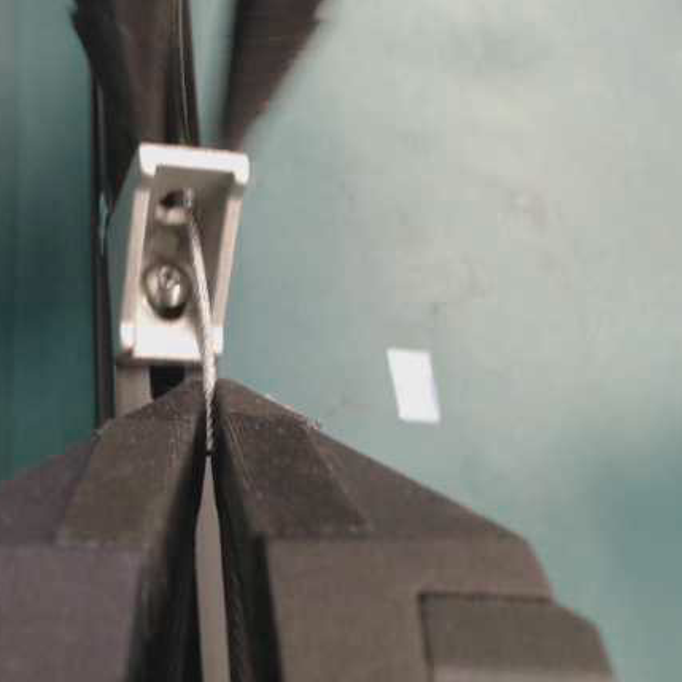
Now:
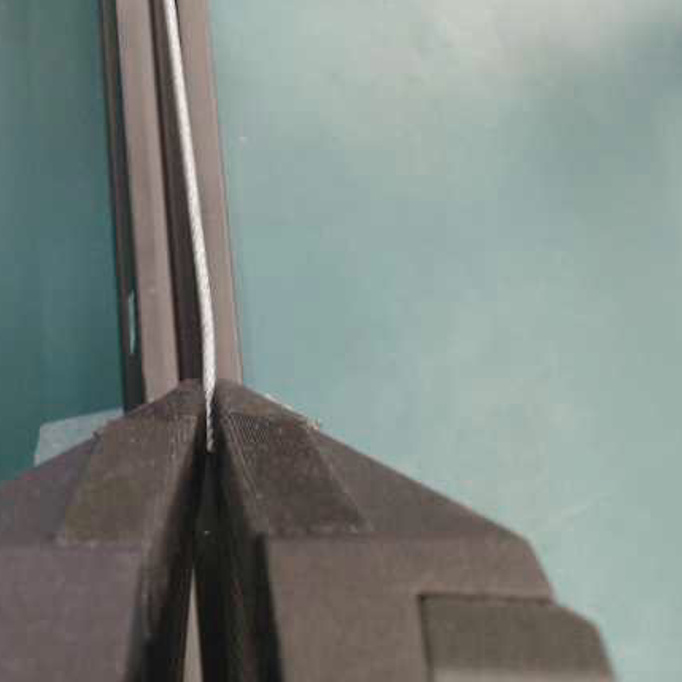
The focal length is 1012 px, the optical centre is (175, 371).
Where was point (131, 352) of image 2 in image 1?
moved
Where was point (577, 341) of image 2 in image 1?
out of view
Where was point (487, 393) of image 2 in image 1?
out of view
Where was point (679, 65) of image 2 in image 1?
out of view
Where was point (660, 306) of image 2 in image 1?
out of view
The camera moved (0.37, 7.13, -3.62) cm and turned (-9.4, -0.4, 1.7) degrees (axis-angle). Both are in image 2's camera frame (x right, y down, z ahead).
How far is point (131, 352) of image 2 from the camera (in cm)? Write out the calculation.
Match in image 1: it moved, so can't triangulate
Depth ≈ 19.4 cm
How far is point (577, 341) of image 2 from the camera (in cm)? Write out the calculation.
Match in image 1: out of view, so can't triangulate
Depth ≈ 25.3 cm
